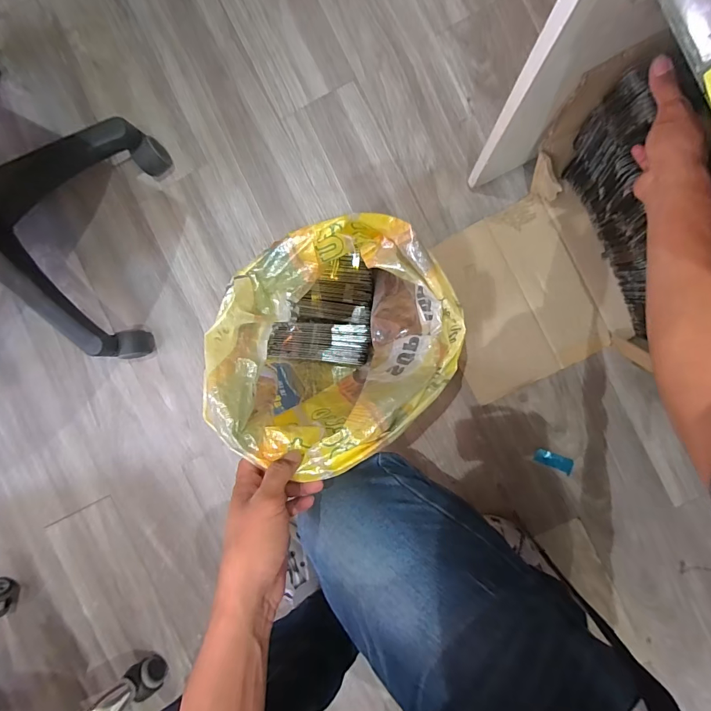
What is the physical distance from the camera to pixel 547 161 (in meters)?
0.57

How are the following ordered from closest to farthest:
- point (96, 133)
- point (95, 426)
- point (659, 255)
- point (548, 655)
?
1. point (548, 655)
2. point (659, 255)
3. point (96, 133)
4. point (95, 426)

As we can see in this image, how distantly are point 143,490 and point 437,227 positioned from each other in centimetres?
72.8

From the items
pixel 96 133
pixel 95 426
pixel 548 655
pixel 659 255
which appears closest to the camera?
pixel 548 655

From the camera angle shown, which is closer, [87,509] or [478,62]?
[478,62]

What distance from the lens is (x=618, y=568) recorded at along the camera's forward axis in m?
0.66

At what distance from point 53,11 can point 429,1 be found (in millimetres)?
641

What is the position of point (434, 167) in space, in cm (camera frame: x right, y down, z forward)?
(13.8, -33.0, 67.1)

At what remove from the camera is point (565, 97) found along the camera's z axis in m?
0.45

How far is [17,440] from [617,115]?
1.11 meters

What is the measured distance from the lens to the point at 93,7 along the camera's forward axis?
654 millimetres

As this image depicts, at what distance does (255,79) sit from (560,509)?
3.008 feet

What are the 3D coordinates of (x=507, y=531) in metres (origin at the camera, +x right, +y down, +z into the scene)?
(0.258, 0.299, 0.648)

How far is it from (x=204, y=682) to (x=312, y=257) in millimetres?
374

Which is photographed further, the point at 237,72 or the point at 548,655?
the point at 237,72

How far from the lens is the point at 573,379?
0.67m

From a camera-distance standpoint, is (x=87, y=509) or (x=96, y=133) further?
(x=87, y=509)

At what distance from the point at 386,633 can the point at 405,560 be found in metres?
0.07

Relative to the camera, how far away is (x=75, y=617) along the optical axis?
729 mm

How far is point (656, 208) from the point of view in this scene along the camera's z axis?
395 millimetres

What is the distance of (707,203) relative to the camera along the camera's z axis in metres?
0.35

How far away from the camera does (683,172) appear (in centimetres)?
37.3

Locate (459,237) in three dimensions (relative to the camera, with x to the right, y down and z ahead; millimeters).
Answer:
(178, -202, 657)
